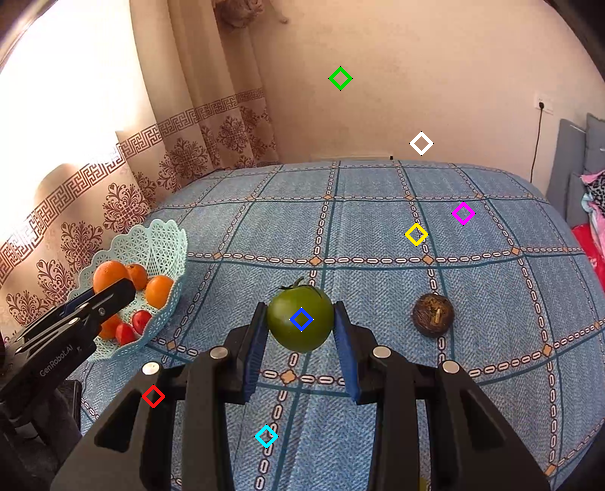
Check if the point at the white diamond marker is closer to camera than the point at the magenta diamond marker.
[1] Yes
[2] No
2
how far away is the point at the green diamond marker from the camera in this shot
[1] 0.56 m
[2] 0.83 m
2
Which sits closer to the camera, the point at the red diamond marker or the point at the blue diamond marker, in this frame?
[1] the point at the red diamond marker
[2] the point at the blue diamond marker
1
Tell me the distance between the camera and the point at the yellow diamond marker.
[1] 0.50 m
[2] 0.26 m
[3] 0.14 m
2
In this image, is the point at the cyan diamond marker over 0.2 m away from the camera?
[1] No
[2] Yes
1
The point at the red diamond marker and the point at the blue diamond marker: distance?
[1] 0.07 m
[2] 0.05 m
1
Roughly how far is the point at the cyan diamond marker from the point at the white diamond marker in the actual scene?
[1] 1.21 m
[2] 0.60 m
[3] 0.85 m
1
